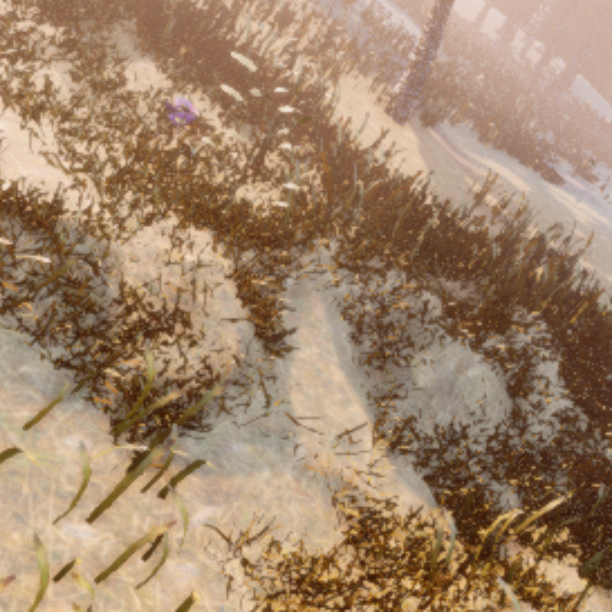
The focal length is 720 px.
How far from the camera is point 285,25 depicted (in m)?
21.4

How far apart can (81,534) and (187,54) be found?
38.4 ft

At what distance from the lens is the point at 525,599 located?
7.76m

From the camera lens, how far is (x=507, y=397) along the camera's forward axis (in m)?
12.5

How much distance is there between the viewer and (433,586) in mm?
7422

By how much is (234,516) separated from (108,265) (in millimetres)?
3154

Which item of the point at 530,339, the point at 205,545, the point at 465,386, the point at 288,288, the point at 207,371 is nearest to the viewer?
the point at 205,545

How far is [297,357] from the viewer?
9956 millimetres

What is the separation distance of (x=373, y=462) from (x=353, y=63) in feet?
57.4

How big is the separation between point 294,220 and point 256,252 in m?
2.23

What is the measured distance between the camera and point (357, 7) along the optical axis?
35.4 metres

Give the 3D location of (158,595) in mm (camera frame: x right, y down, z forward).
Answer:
(-1314, 2584, 6180)

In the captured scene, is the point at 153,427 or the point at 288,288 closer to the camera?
the point at 153,427

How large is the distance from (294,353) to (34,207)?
3.74 meters

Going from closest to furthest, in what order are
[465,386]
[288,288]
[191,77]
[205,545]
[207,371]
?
[205,545], [207,371], [288,288], [465,386], [191,77]

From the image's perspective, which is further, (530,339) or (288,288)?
(530,339)

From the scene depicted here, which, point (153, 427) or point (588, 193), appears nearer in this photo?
point (153, 427)

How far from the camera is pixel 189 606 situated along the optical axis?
567 centimetres

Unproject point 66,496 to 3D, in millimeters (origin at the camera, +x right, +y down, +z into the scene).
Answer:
(-2111, 1719, 6384)

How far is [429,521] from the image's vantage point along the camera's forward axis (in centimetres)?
895

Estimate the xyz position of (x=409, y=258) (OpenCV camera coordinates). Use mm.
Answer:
(1818, -739, 12619)

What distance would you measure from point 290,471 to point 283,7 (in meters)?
17.8

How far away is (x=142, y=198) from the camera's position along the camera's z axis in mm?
9894
